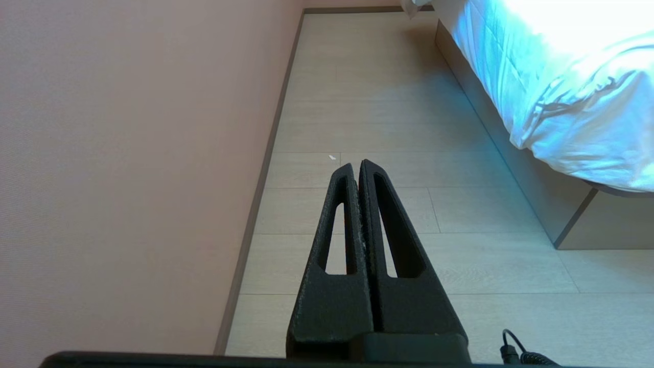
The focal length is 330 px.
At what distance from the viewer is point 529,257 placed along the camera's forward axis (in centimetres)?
90.7

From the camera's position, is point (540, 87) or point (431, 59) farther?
point (431, 59)

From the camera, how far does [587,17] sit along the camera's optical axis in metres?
0.651

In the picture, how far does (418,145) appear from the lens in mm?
1285

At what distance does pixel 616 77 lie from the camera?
0.563m

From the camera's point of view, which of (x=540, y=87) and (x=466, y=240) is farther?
(x=466, y=240)

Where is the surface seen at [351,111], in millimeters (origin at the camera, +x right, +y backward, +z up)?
(104, -1474, 343)

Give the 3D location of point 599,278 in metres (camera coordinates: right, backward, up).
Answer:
(0.707, -0.857, -0.233)

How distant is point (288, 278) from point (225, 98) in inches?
19.28

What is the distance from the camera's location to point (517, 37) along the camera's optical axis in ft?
2.534

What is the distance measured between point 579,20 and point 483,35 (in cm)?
34.5

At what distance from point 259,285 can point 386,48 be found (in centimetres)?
161.4

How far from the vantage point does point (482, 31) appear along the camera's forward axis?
0.984 m

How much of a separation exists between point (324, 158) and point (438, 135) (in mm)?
470

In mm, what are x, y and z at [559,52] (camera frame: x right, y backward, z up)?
(443, -631, 260)

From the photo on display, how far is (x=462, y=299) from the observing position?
2.725 ft

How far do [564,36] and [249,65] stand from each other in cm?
79.4

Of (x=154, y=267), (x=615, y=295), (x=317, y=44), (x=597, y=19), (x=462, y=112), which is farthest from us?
(x=317, y=44)

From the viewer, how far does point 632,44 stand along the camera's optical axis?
22.21 inches

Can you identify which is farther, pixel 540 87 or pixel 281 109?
pixel 281 109

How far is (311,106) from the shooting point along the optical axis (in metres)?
1.508

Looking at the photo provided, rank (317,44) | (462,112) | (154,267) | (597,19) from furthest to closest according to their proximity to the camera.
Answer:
(317,44) > (462,112) > (597,19) > (154,267)

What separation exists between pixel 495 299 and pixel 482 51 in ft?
2.310
